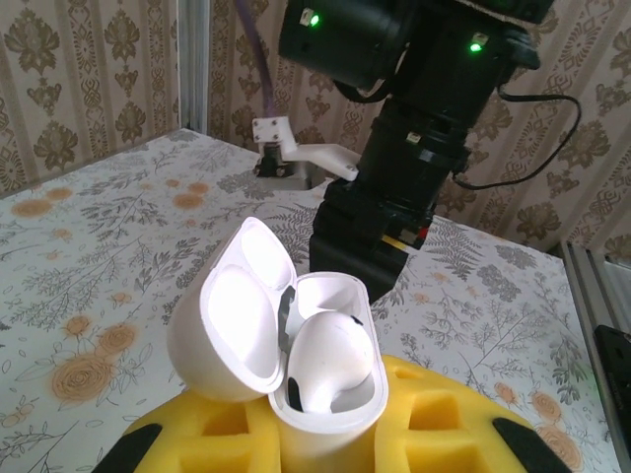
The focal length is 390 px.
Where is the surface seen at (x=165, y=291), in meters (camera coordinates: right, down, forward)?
(-0.157, 0.055, 0.392)

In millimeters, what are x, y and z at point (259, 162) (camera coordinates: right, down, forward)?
(-42, -53, 270)

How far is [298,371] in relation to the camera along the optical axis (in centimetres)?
6.5

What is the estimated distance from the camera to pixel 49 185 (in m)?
0.506

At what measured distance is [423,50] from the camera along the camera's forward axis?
0.211 metres

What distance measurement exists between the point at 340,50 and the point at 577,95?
1.629 feet

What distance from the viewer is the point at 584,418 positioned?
1.174 ft

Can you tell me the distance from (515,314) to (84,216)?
539mm

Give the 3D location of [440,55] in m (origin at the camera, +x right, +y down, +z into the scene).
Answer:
(0.065, -0.098, 0.206)

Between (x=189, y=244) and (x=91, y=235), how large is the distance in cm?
11.1

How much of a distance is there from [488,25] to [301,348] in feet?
0.678

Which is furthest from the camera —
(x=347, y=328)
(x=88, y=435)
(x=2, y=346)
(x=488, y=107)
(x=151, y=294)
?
(x=488, y=107)

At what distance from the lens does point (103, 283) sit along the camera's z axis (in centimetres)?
38.5

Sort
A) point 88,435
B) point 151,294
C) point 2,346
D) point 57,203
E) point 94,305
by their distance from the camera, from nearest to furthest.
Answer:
point 88,435, point 2,346, point 94,305, point 151,294, point 57,203

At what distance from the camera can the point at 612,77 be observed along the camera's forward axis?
1.689 feet

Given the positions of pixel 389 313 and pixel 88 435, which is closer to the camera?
pixel 88 435

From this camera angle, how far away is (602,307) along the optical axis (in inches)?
19.98

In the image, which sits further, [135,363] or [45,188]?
[45,188]

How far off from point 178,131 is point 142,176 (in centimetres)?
19.4

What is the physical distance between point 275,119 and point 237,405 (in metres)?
0.212

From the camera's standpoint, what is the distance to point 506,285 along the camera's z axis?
0.509m

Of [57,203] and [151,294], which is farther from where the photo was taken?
[57,203]

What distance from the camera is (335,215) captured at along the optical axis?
23.7 cm
